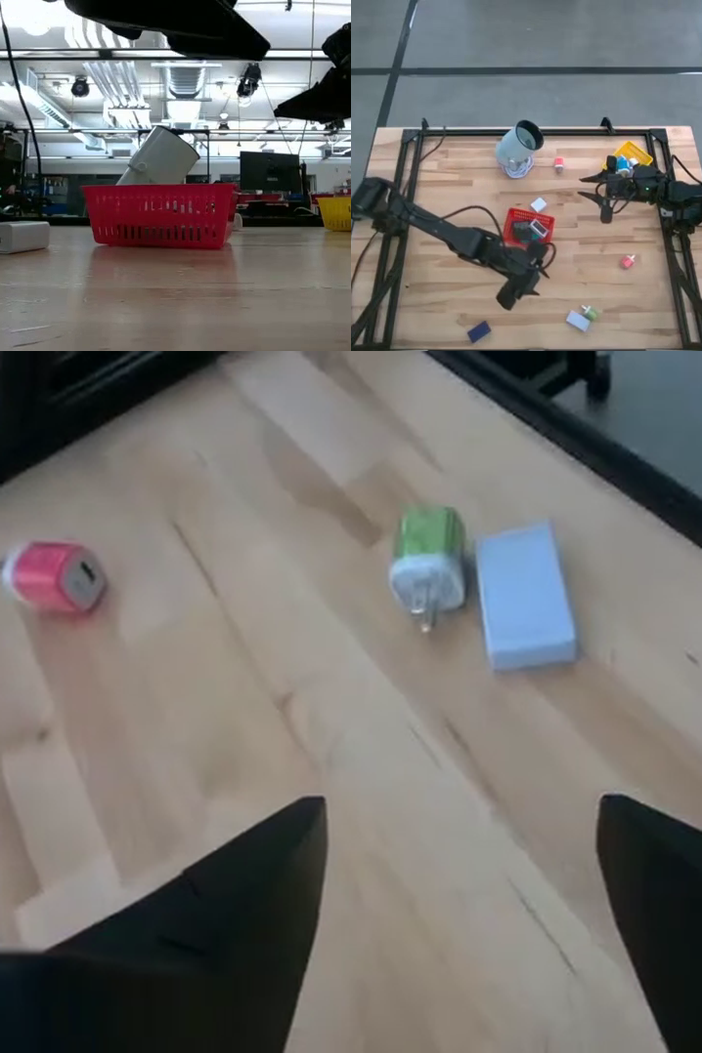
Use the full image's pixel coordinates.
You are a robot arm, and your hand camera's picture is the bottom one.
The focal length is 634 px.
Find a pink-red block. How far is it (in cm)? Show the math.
Position in the image: (53, 576)
Edge pixels: (50, 610), (55, 542)
Size in the image = sqrt((55 - 50)^2 + (610 - 542)^2) = 68 px
Physical size ≈ 3.3 cm
Depth = focal length * physical size / size in the image = 634 * 3.3 / 68 = 30.8 cm
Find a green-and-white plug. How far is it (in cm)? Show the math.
Position in the image: (428, 556)
Edge pixels: (425, 631), (430, 508)
Size in the image = sqrt((430 - 425)^2 + (631 - 508)^2) = 123 px
Physical size ≈ 5.1 cm
Depth = focal length * physical size / size in the image = 634 * 5.1 / 123 = 26.3 cm
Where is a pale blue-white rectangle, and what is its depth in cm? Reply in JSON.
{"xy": [525, 595], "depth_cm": 24.8}
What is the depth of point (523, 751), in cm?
23.5
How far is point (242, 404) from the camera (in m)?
0.375
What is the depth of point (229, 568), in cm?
31.2
